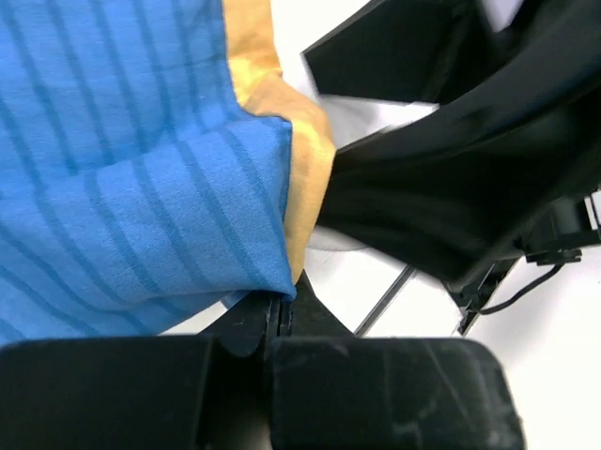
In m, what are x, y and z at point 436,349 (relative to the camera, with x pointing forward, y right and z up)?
(0.033, 0.012, -0.011)

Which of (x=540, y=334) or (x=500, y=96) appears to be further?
(x=540, y=334)

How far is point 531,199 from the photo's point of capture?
0.09 meters

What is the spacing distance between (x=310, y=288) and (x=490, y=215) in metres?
0.06

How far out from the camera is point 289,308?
96 millimetres

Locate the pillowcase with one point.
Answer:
(123,169)

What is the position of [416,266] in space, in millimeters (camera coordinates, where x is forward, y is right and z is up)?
(137, 42, -14)

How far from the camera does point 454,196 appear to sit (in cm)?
11.3

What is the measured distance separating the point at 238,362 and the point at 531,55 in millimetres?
89

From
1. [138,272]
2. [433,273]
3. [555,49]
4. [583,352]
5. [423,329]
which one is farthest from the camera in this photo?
[583,352]

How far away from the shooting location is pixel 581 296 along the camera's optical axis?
584 mm

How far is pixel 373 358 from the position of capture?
0.03 metres

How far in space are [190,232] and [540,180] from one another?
9.1cm

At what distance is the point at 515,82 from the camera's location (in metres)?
0.08

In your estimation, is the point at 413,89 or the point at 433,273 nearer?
the point at 433,273

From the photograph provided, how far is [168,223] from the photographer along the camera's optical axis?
97mm

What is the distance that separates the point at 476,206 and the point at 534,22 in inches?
2.55

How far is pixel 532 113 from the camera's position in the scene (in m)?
0.08
